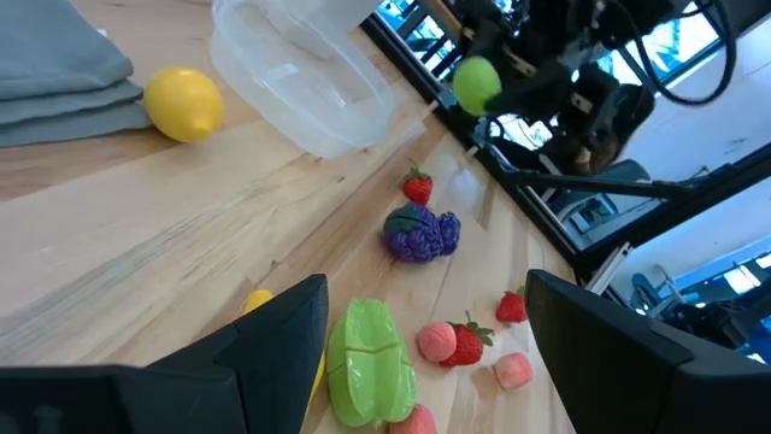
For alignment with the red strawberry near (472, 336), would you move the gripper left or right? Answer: Right
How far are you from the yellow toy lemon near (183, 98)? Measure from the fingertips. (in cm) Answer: 19.6 centimetres
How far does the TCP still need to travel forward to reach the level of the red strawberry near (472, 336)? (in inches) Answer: 6.5 inches
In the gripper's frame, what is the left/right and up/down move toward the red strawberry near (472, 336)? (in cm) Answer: 5.6 centimetres right / 13.7 centimetres down
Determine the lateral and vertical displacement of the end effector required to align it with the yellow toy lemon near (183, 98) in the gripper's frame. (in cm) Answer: 13.0 centimetres left / 4.6 centimetres up
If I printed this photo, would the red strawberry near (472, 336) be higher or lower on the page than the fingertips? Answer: Lower
